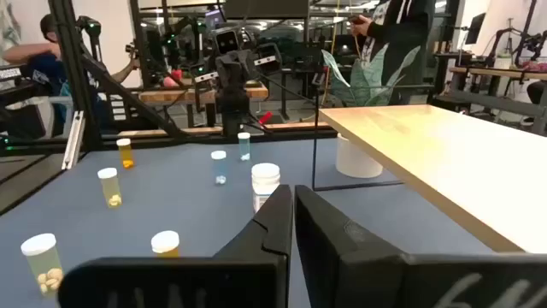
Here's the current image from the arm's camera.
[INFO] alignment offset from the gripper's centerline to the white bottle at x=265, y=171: left 2cm, down 10cm
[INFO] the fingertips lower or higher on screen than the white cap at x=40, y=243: higher
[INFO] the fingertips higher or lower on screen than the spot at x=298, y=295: higher
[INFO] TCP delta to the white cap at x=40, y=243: left 25cm, down 13cm, forward 13cm
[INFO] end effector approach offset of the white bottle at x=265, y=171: 26cm
